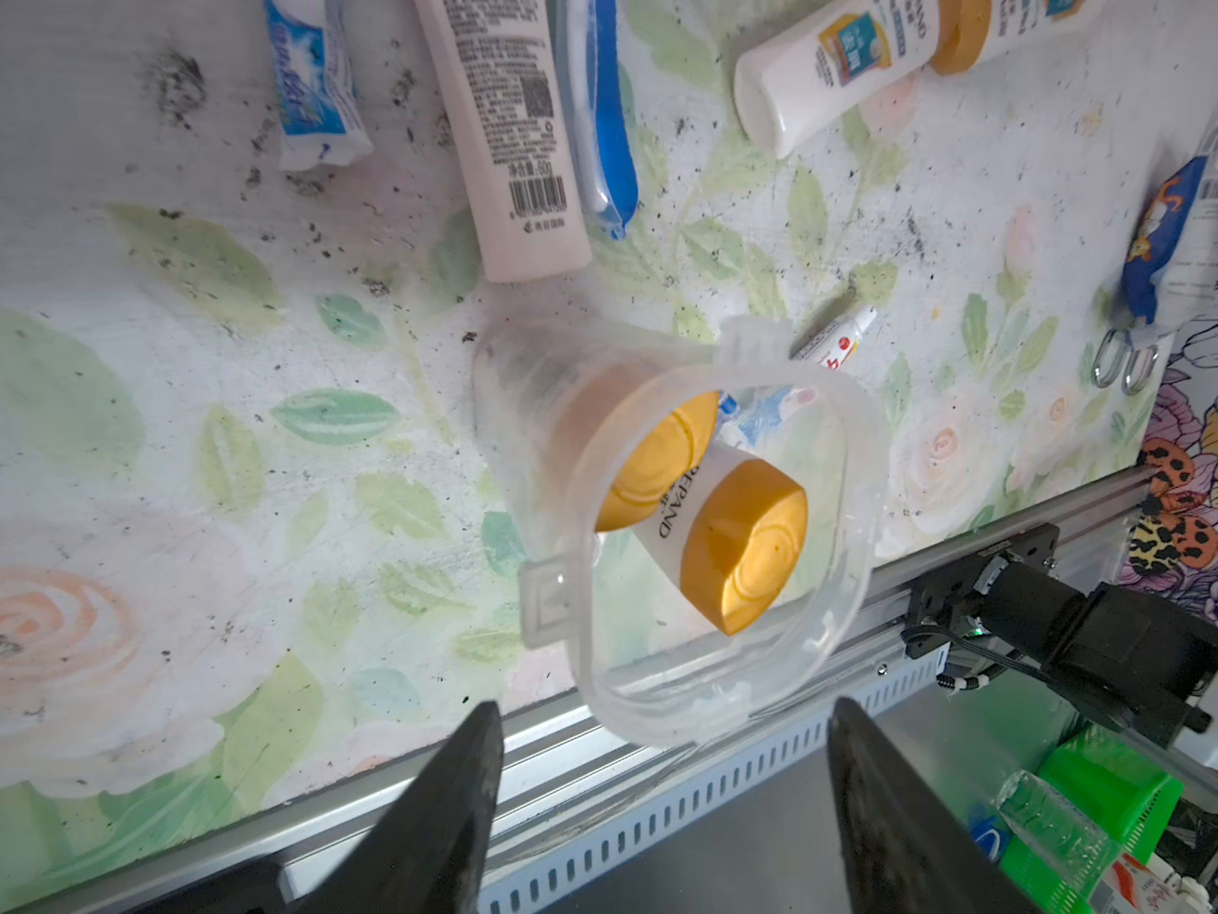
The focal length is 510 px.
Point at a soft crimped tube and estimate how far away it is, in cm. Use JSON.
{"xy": [324, 138], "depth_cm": 14.9}
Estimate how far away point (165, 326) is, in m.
0.154
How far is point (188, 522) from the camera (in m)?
0.169
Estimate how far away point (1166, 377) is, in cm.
56.9
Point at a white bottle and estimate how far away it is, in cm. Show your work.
Pixel: (486, 39)
Edges: (456, 143), (564, 122)
Apparent size = √((564 − 456)² + (143 − 122)²) = 110 px
Physical size ≈ 3.5 cm
Depth = focal length × physical size ÷ apparent size = 510 × 3.5 ÷ 110 = 16.2 cm
